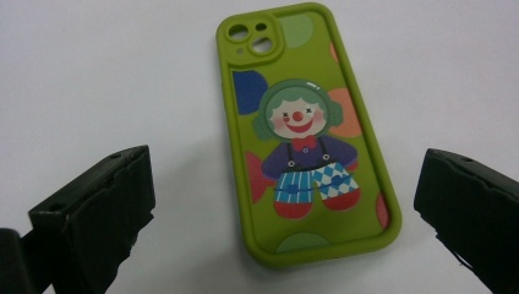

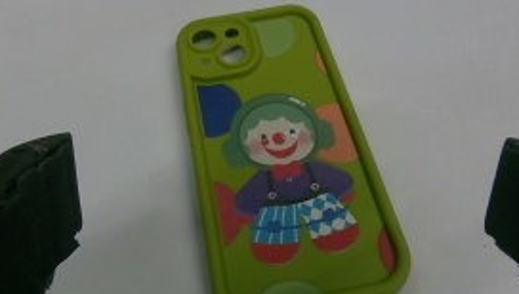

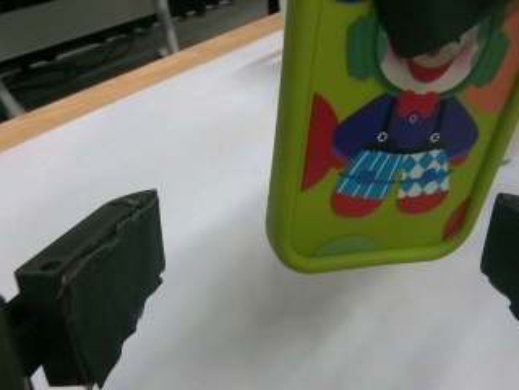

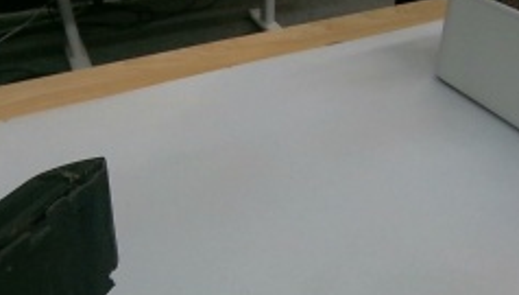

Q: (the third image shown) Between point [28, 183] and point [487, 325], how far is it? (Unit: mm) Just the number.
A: 372
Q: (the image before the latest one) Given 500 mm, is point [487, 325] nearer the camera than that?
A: yes
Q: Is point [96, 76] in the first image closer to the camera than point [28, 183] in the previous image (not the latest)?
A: yes
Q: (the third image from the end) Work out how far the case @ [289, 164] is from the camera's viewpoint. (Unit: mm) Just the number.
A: 178
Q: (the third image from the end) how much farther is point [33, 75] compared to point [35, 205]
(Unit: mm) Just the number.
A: 145
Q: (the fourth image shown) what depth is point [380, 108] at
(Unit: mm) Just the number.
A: 418
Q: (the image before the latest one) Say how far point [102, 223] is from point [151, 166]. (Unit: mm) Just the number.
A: 259
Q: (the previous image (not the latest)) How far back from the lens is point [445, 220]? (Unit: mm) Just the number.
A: 116
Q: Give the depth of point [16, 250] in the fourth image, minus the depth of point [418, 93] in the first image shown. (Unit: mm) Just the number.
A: -93
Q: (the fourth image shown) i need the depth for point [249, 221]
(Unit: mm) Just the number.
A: 312
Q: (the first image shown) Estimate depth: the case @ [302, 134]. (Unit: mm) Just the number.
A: 142
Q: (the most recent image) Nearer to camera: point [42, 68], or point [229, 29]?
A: point [42, 68]
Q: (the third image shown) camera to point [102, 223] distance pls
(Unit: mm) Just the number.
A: 77
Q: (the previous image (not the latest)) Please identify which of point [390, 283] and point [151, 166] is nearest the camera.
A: point [390, 283]
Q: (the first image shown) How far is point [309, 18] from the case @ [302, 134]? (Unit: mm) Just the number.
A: 79
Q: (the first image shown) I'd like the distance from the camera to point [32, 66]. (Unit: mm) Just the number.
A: 185
